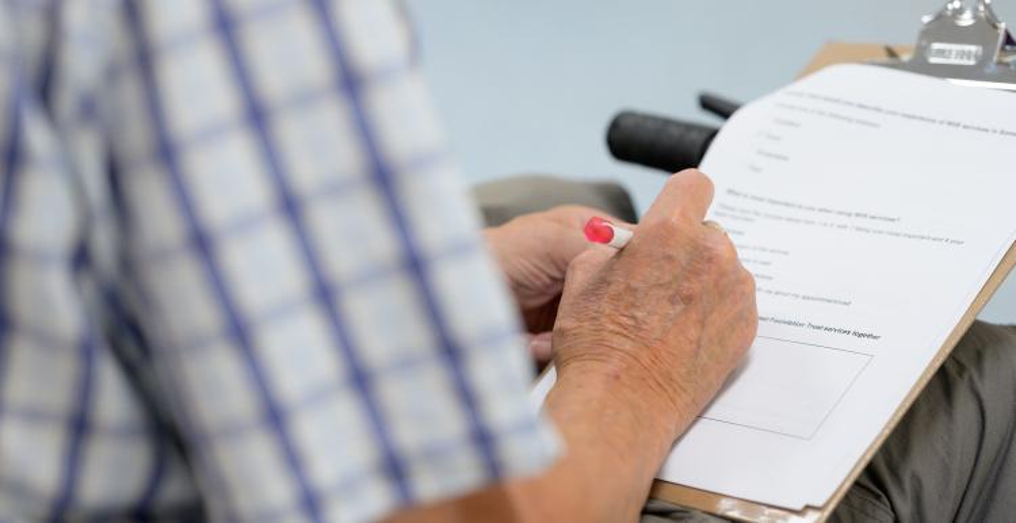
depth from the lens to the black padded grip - 1.2 meters
